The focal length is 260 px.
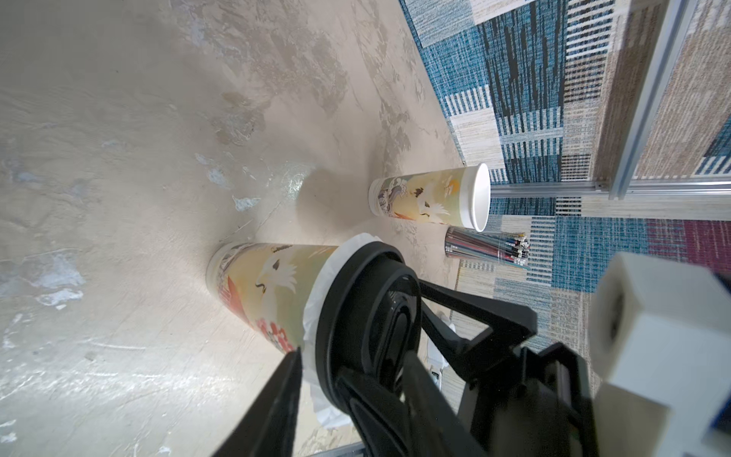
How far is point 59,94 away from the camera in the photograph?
0.543ft

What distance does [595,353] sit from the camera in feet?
0.321

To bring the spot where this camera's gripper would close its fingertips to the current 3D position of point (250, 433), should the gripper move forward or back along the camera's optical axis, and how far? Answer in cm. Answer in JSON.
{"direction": "back", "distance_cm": 3.6}

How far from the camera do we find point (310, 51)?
319 mm

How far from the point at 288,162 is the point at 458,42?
51.2cm

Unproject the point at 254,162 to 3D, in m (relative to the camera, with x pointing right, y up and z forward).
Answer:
(-0.103, 0.059, 0.269)

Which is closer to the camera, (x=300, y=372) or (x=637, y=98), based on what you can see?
(x=300, y=372)

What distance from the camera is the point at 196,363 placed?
0.767 ft

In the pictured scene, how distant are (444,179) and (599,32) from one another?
0.444 metres

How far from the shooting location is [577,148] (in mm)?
667

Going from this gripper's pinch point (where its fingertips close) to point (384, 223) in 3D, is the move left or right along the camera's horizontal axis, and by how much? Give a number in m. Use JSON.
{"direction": "right", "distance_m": 0.056}

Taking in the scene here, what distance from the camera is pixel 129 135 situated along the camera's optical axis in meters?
0.193

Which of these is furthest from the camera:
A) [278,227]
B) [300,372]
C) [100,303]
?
[278,227]

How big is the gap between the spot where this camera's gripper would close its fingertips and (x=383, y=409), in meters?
0.028

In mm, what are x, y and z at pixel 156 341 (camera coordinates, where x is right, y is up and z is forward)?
(-162, -93, 210)

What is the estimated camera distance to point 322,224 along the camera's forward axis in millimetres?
345

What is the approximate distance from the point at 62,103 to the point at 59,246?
0.290 feet

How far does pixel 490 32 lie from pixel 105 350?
73.7 cm

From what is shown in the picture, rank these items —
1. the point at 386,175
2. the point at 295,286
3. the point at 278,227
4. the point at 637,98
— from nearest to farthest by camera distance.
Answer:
the point at 295,286
the point at 278,227
the point at 386,175
the point at 637,98

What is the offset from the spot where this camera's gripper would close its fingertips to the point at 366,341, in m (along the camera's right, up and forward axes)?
(0.006, -0.002, 0.025)

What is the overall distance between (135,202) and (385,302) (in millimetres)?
202

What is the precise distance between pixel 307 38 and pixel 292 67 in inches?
1.83

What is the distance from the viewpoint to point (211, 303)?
0.242m

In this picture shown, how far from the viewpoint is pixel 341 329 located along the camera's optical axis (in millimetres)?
123

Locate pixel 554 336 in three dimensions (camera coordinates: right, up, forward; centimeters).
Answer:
(55.7, -29.6, 70.5)

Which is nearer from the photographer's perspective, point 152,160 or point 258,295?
point 258,295

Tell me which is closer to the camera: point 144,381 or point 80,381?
point 80,381
